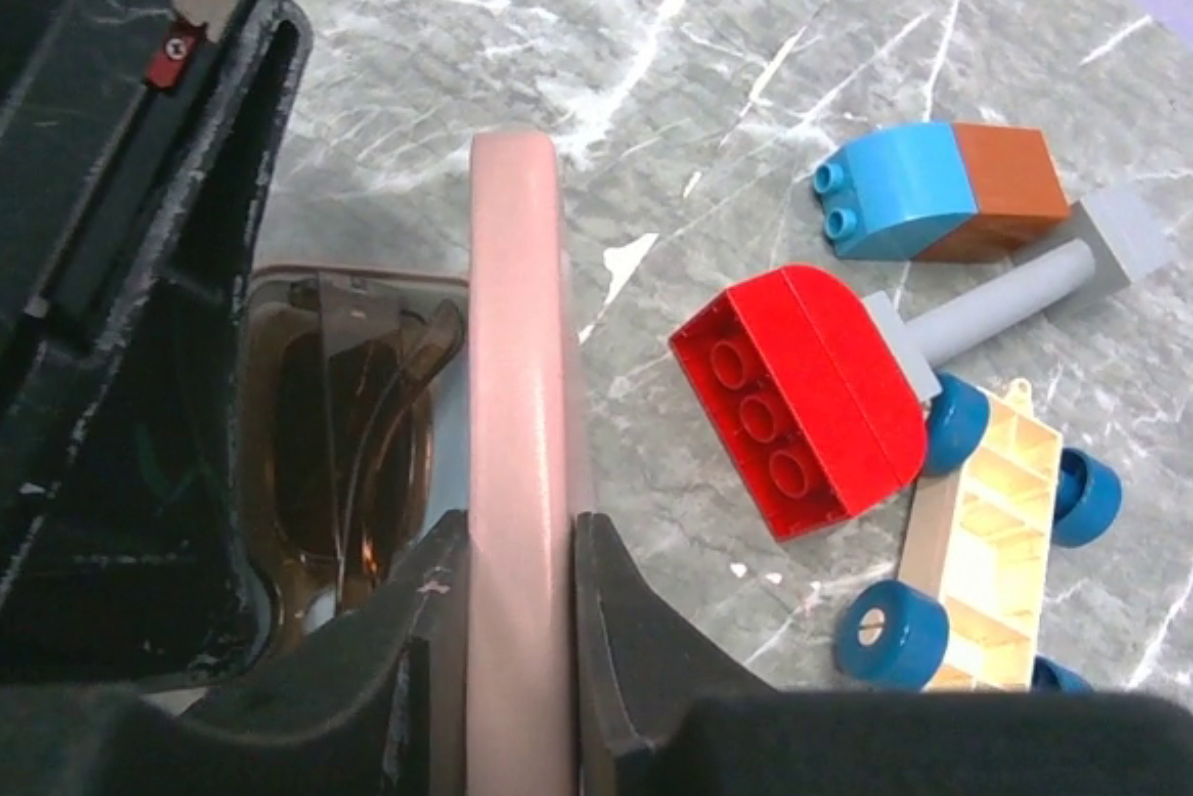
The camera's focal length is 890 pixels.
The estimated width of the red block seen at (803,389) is 4.8 cm.
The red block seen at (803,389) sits 21.8 cm from the camera.
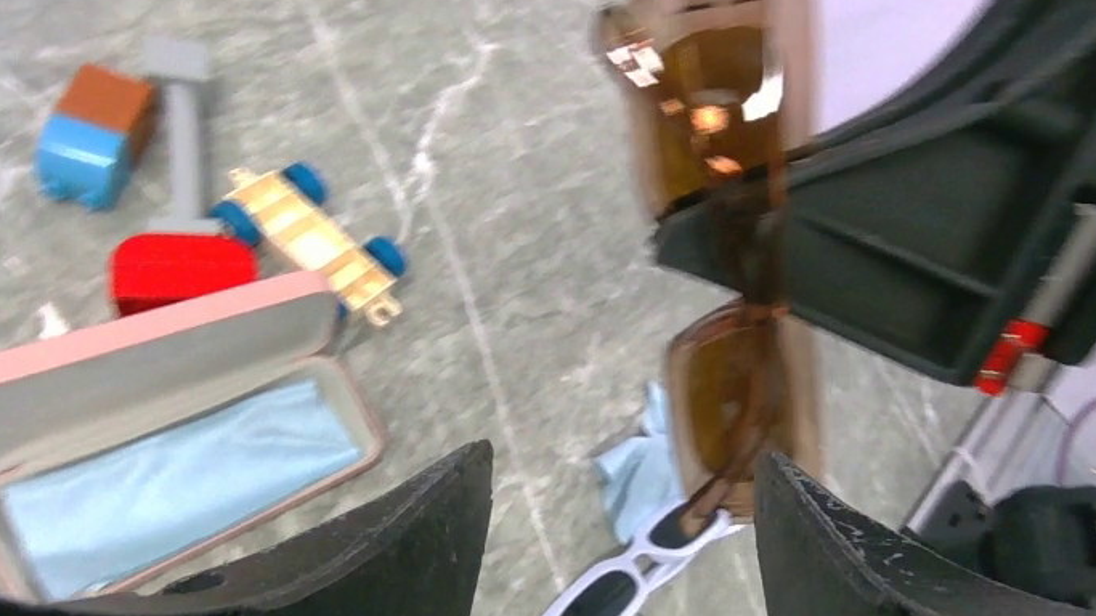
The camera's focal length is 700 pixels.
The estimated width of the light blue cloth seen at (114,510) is 5.5 cm.
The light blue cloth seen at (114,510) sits 31.7 cm from the camera.
